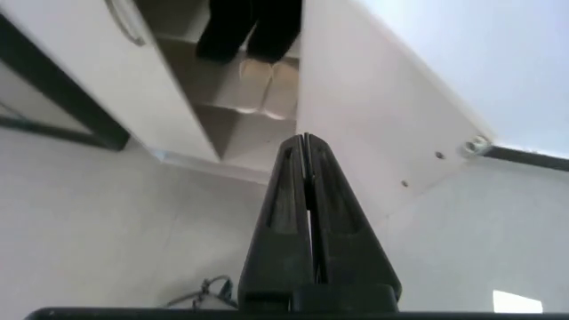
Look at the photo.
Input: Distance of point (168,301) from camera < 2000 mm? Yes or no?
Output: yes
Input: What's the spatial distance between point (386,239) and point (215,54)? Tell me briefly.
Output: Roughly 915 mm.
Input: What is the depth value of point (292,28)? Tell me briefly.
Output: Its depth is about 568 mm.
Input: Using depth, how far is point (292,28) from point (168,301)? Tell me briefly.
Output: Around 1003 mm, point to point.
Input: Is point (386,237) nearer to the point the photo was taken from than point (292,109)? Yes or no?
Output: no
